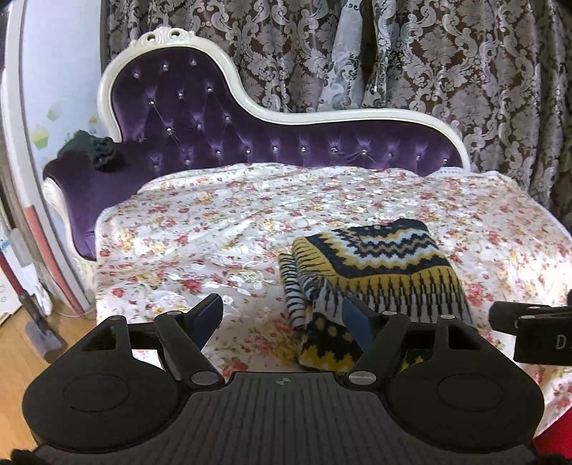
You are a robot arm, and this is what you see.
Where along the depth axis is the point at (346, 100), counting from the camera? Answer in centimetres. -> 73 cm
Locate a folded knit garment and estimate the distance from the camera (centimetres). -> (386, 265), 30 cm
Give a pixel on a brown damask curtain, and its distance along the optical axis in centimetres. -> (465, 89), 60 cm
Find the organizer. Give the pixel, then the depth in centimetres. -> I can't tell, because I don't see any organizer.
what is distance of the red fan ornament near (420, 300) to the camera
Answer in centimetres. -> I can't answer that: there isn't a red fan ornament in the photo.
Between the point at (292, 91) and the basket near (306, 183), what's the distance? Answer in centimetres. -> I can't see the basket here.
